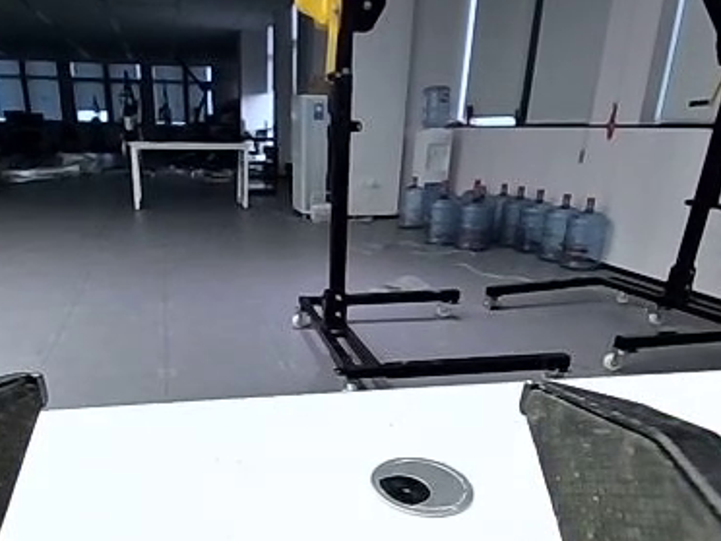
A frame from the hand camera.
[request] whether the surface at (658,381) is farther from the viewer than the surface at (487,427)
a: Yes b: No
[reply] a
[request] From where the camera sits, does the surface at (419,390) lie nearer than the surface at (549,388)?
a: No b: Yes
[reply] a
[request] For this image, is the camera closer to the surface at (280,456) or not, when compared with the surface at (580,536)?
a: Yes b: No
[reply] b
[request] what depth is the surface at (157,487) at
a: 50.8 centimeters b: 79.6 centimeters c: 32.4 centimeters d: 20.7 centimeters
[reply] c
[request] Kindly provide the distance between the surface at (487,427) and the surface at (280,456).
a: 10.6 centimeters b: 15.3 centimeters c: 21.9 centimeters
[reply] b
